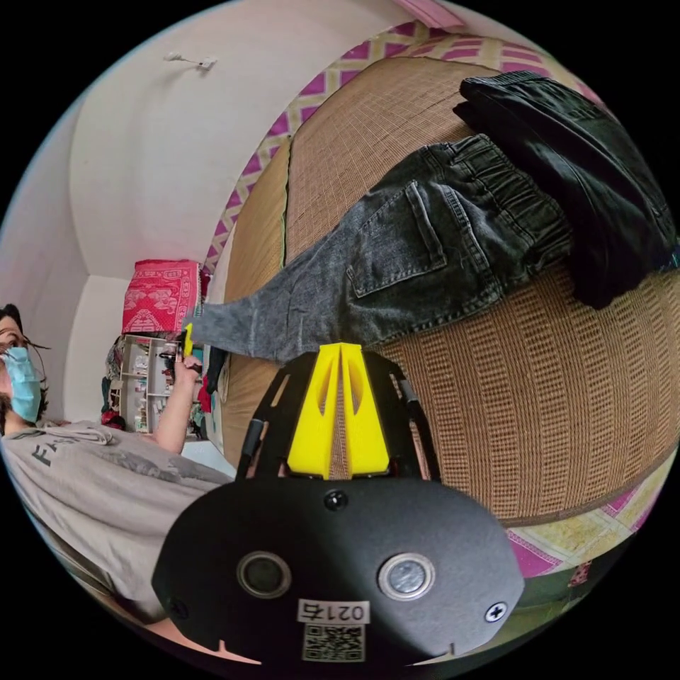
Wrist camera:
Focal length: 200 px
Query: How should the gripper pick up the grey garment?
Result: Pinch a fold or edge of the fabric firmly and lift it slowly so it doesn't snag or bunch up.
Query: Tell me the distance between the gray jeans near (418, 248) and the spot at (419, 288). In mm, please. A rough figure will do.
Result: 55
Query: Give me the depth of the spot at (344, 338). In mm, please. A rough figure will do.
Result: 329
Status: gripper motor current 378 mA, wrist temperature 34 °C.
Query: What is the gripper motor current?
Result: The gripper motor current is 378 mA.
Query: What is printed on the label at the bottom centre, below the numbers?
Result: A QR code
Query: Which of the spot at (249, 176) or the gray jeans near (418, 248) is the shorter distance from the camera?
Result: gray jeans near (418, 248)
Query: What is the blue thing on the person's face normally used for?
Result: It covers the nose and mouth to help limit the spread of germs and dust.
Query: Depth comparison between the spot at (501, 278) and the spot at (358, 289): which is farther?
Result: spot at (358, 289)
